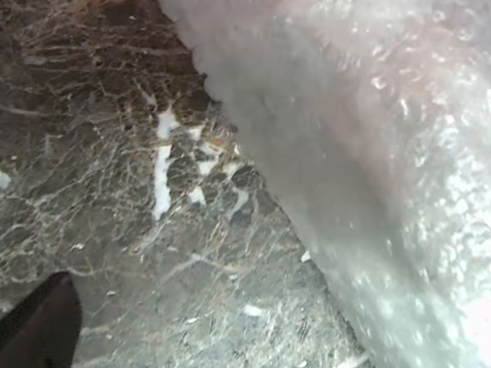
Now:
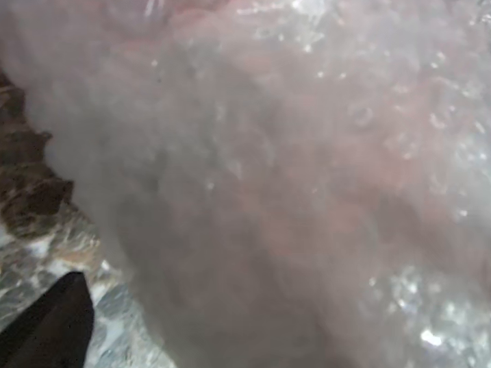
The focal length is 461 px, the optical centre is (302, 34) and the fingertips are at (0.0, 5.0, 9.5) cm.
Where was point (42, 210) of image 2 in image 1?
[196, 108]
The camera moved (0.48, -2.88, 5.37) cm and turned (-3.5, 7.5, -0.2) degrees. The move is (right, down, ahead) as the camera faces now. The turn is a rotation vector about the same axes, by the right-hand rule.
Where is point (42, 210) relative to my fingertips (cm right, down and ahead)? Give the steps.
Match in image 1: (196, 108)
Lens distortion: small
Without the rotation = (196, 108) rotated by (3.5, -7.5, 0.2) degrees = (131, 81)
Disparity in y = 81 - 210 = -129 px
Pixels from centre = 81 - 34 = 47 px
Depth = (focal length × move down - pixels from centre × move ahead) / disparity = (461 × (-2.88) - 47 × 5.37) / (-129) = (-1327.68 - 252.39) / (-129) = -1580.07 / (-129) = 12.2 cm
Right of the camera ≈ -6.9 cm
Down from the camera ≈ 4.4 cm
From the fingertips = (right, down, depth) - fingertips = (-6.9, 4.4, 12.2) - (0.0, 5.0, 9.5) = (-6.9, -0.6, 2.7) cm
Between the fingers? no
